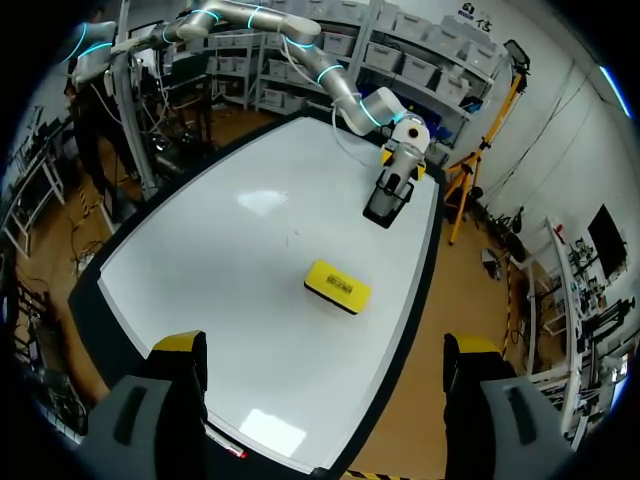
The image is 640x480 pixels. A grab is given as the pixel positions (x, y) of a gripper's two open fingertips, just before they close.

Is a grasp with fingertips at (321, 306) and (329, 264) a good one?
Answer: Yes

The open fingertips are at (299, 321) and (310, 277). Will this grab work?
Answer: No

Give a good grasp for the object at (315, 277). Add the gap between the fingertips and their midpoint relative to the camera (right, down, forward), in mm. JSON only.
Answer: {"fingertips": [[326, 312], [345, 271]], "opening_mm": 88, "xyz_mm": [19, 80, 362]}

